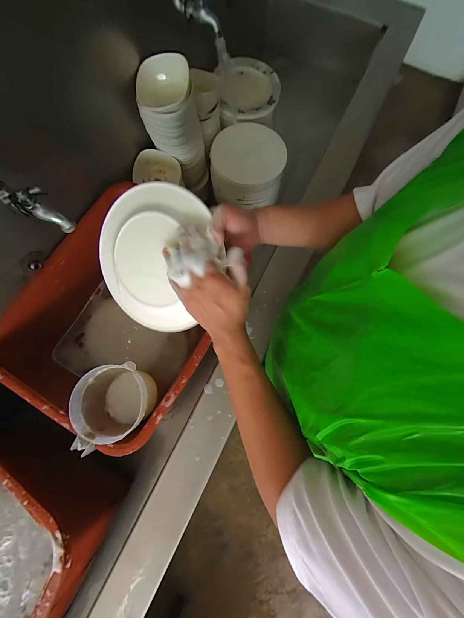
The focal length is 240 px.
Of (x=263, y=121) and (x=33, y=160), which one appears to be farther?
(x=263, y=121)

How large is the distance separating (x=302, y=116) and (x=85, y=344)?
1.180m

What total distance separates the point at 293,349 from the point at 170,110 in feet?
1.998

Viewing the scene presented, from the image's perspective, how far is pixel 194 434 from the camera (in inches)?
22.72

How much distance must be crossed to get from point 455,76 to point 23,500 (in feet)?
9.621

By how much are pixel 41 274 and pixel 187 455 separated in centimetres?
55.4

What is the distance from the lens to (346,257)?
0.257 metres

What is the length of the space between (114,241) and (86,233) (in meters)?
0.264

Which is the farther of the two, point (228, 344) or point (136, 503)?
point (136, 503)

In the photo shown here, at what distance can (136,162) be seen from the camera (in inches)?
28.25

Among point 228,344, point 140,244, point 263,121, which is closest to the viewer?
point 228,344

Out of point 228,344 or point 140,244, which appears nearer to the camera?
point 228,344

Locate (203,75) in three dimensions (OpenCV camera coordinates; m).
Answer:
(-0.084, -0.700, 0.729)

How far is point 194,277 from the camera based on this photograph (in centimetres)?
34.6

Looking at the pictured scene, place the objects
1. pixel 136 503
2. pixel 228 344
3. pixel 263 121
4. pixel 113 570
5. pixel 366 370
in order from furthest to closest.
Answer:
pixel 263 121 → pixel 136 503 → pixel 113 570 → pixel 228 344 → pixel 366 370

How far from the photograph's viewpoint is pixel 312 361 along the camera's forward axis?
0.271 m

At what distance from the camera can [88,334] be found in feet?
2.388

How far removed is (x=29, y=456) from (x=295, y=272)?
2.590ft

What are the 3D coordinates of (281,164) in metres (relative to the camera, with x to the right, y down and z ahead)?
(0.155, -0.450, 0.757)

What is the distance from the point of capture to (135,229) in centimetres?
39.4

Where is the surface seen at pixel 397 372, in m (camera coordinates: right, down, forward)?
(0.115, 0.044, 0.169)

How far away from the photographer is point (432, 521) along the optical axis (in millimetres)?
122

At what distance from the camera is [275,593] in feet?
3.614
